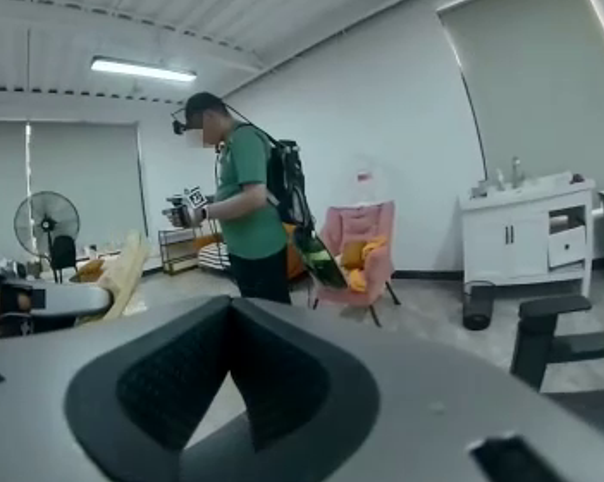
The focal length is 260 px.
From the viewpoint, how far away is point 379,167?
2771 mm

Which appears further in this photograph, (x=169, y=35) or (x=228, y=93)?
(x=228, y=93)

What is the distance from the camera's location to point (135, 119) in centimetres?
338.9

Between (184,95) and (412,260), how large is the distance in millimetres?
4265

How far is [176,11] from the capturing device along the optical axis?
1601 mm

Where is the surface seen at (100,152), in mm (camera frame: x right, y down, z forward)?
(-3161, -1267, 3104)

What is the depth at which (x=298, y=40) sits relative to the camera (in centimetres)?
257.4

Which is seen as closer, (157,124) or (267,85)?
(267,85)

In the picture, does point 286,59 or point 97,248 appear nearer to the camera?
point 286,59

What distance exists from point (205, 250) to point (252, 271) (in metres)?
2.91

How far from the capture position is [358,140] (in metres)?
2.81

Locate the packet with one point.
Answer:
(126, 267)

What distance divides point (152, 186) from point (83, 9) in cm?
308.5

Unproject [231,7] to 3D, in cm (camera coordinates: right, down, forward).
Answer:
(-57.2, -225.7, 179.6)

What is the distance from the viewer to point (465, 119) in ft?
7.24

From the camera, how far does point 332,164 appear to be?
3.05 meters

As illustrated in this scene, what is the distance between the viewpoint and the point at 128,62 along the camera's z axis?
1.71 metres

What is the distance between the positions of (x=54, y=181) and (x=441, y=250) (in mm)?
5030
